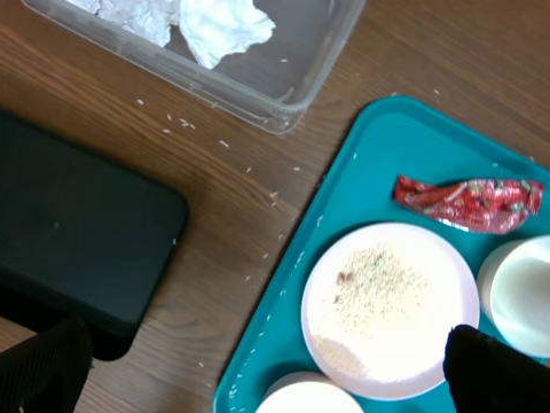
The distance from the fingertips to the white bowl @ column 547, row 299 is 34.2 cm.
The distance from the fingertips to the red foil wrapper @ column 480, row 205 is 35.0 cm.
